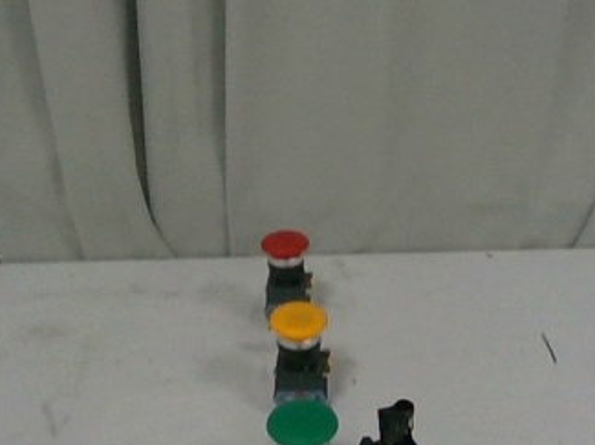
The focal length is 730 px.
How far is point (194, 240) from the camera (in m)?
0.698
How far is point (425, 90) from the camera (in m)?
0.601
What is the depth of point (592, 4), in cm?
56.5
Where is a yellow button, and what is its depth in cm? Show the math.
Pixel: (297, 323)
Edge pixels: (270, 322), (326, 322)
Span in the image = 326 - 270 = 56 px
True span ~ 3.7 cm
Distance = focal length * true span / span in the image = 730 * 3.7 / 56 = 48.2 cm
